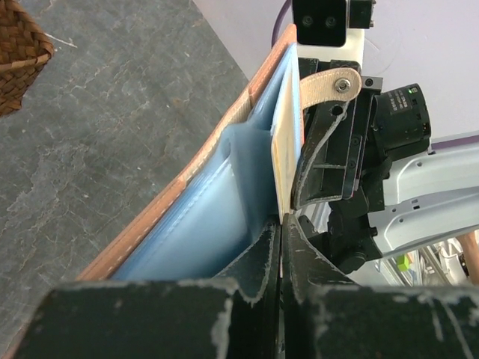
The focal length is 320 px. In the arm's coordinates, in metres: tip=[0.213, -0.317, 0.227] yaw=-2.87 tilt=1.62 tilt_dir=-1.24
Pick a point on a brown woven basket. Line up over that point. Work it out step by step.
Brown woven basket: pixel (8, 48)
Where the gripper would land: (74, 329)
Error right in the picture: about -0.151 m
Error up in the picture: about 0.172 m
Picture right, in the arm's axes = (cos(yaw), sin(yaw)) = (cos(-2.87), sin(-2.87)) = (-0.963, -0.268)
Picture up, in the arm's axes = (-sin(yaw), cos(yaw)) = (0.268, -0.963)
Move = error right * picture right + error up * picture up = -0.151 * (-0.963, -0.268) + 0.172 * (0.268, -0.963) = (0.192, -0.125) m
New position = tip + move = (0.213, -0.317) + (0.192, -0.125) = (0.405, -0.442) m
Length of the move = sqrt(0.192^2 + (-0.125)^2) = 0.229 m
Already lined up (within 0.02 m)? 0.229 >= 0.02, so no
